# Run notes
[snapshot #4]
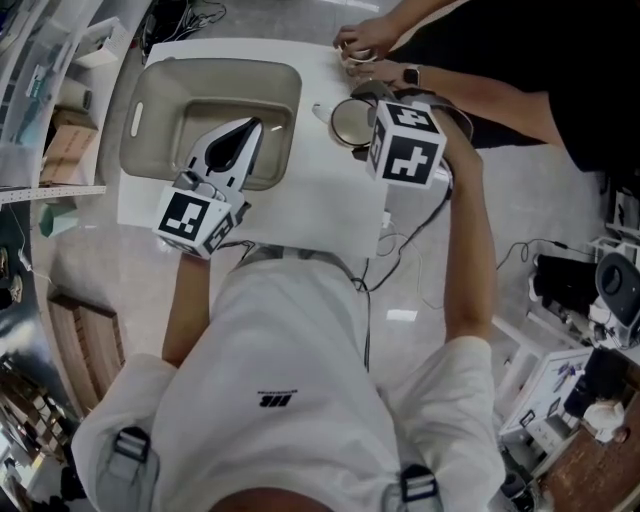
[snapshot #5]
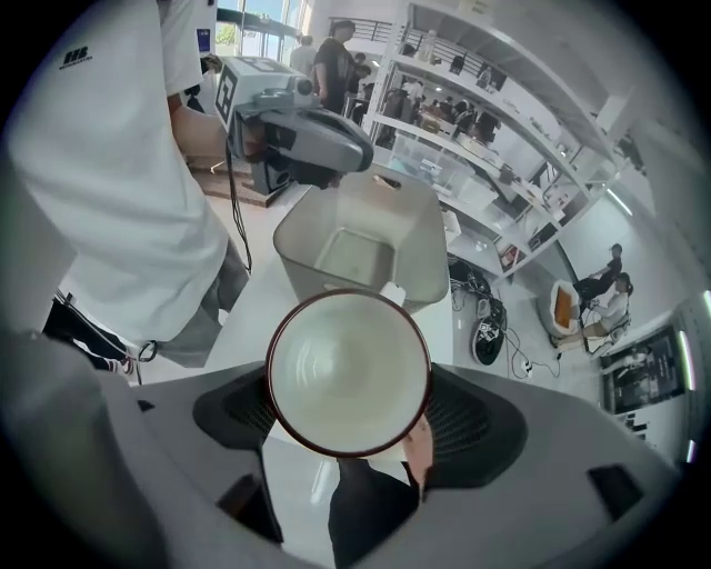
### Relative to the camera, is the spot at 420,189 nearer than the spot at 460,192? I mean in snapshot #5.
Yes

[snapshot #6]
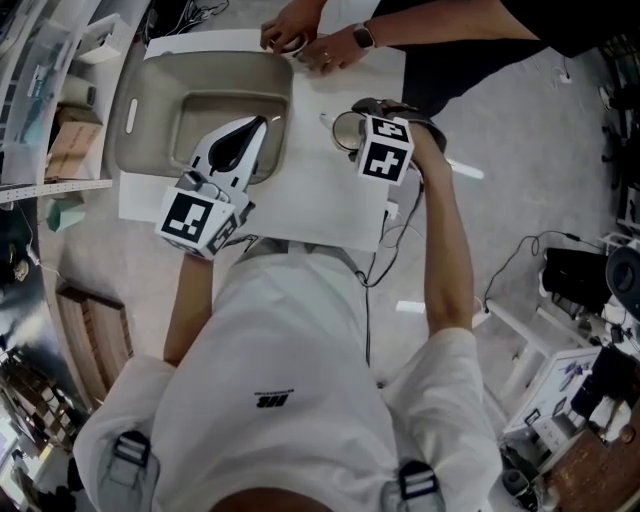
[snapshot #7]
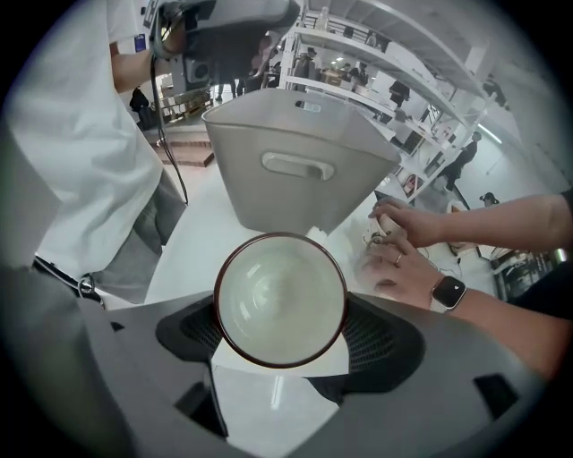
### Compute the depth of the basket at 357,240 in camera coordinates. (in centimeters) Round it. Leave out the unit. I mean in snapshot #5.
57

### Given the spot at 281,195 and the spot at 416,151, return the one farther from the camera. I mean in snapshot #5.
spot at 281,195

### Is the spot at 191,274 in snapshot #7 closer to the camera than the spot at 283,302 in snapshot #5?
Yes

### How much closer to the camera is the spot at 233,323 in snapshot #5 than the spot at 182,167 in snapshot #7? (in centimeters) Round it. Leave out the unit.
118

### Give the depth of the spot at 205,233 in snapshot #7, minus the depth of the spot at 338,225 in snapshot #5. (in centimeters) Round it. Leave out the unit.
-24

